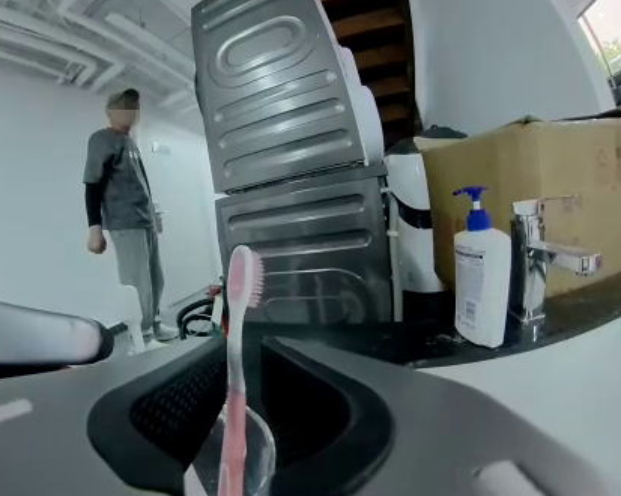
Given 0.52m, is the surface at (x=56, y=87) nearer the camera than that?
(a) Yes
(b) No
(b)
What's the difference between how far the surface at (x=166, y=202) is and how far the surface at (x=333, y=157) is from the camera?
(a) 1.5m
(b) 0.7m
(c) 3.1m
(d) 0.3m
(a)
Straight-line distance, the surface at (x=412, y=38) to the surface at (x=181, y=203)?
(a) 2.7m
(b) 1.8m
(a)
Say the depth of the surface at (x=119, y=208).
(a) 0.5m
(b) 0.9m
(b)
The surface at (x=181, y=203) nearer to the lens than the surface at (x=412, y=38)?
(a) No
(b) Yes
(a)
Tell me the distance from the viewpoint to the surface at (x=163, y=169).
(a) 2.0m
(b) 3.3m
(a)
Let me check the distance from the surface at (x=119, y=208) to the surface at (x=166, y=202).
(a) 1.3m
(b) 0.7m
(a)
